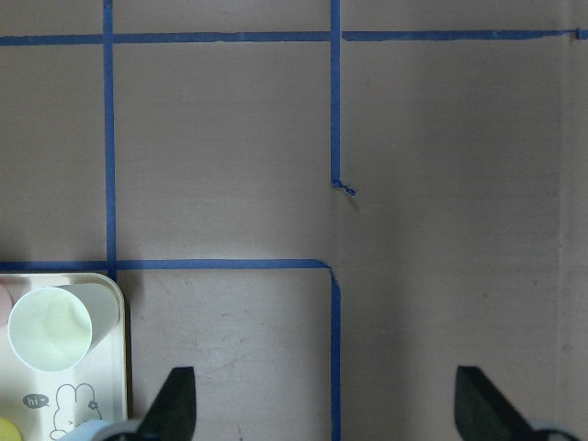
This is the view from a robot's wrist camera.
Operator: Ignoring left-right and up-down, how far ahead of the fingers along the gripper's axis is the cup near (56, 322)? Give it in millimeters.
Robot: 274 millimeters
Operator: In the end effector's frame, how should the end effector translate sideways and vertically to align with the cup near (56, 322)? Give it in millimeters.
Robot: 265 millimeters to the left, 78 millimeters down
